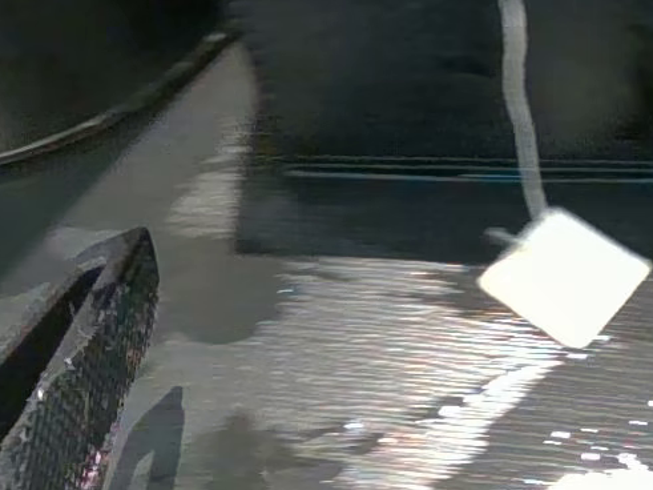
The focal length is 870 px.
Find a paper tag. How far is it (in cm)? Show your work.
Position in the image: (567, 277)
Edge pixels: (516, 241), (616, 311)
Size in pixels = sqrt((616 - 516)^2 + (311 - 241)^2) = 122 px
Physical size ≈ 2.1 cm
Distance = focal length * physical size / size in pixels = 870 * 2.1 / 122 = 15.0 cm
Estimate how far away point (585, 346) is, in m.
0.144
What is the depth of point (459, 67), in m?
0.140
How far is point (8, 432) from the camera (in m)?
0.091
